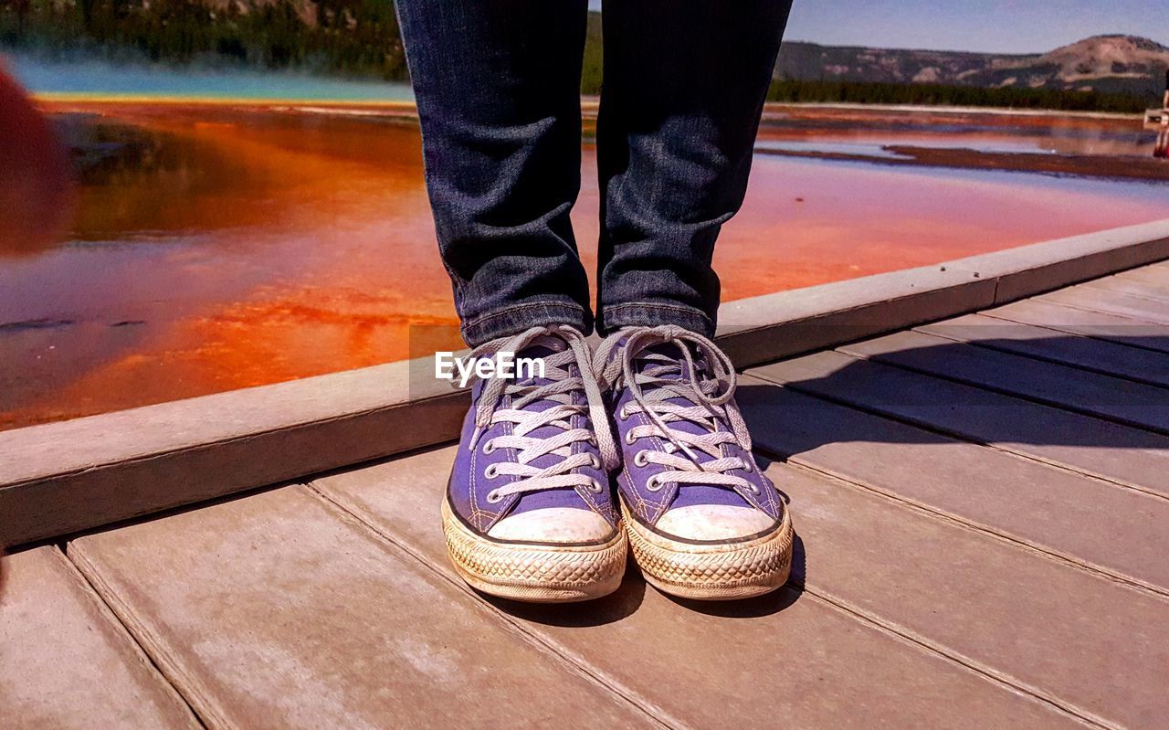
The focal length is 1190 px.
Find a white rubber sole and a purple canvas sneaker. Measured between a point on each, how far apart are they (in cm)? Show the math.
White rubber sole: at (533, 566), depth: about 68.4 cm
Purple canvas sneaker: at (535, 479), depth: about 73.7 cm
Difference across the image: about 4.5 cm
Depth difference = 73.7 - 68.4 = 5.3 cm
Straight-line distance = sqrt(difference across the image^2 + depth difference^2) = sqrt(4.5^2 + 5.3^2) = 7.0 cm
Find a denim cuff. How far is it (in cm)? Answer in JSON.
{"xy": [525, 321], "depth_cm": 80.5}
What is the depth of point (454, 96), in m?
0.750
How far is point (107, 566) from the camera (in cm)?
72.3
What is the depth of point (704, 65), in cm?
78.3
